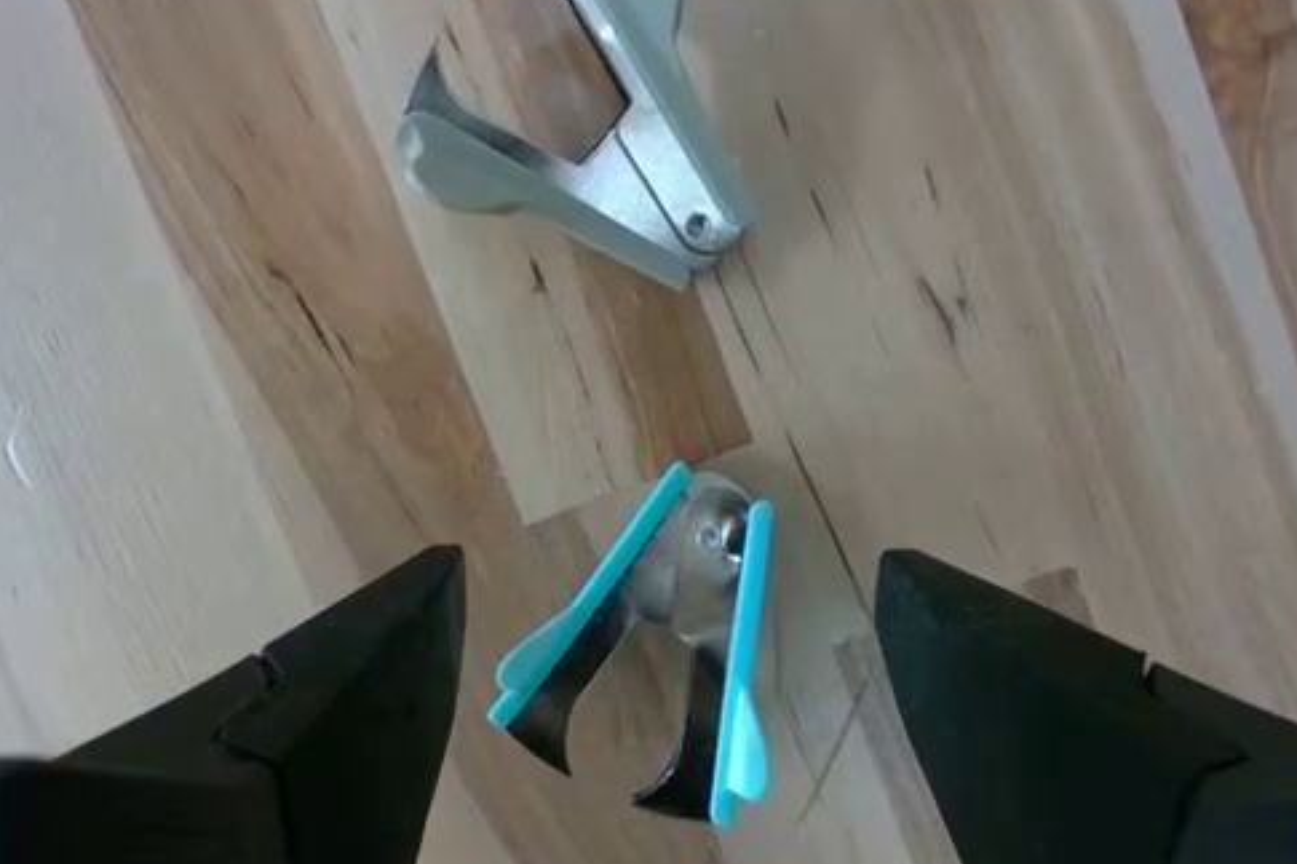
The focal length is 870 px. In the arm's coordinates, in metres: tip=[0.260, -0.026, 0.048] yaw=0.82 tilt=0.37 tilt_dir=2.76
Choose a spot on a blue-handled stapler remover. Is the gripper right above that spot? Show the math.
Blue-handled stapler remover: pixel (680, 576)
Spot straight below the gripper: (691, 570)
Error right in the image ≈ -0.001 m
Error up in the image ≈ -0.001 m
Image right, in the arm's axes = (cos(yaw), sin(yaw)) = (cos(0.82), sin(0.82)) = (0.682, 0.731)
Image up, in the arm's axes = (-sin(yaw), cos(yaw)) = (-0.731, 0.682)
Move = error right × image right + error up × image up = -0.001 × (0.682, 0.731) + (-0.001) × (-0.731, 0.682) = (0.000, -0.001) m
Target = tip + move = (0.260, -0.026) + (0.000, -0.001) = (0.260, -0.027) m
Length of the move = √(0.000² + (-0.001)²) = 0.001 m
Lined up (within 0.02 m)? 0.001 < 0.02, so yes
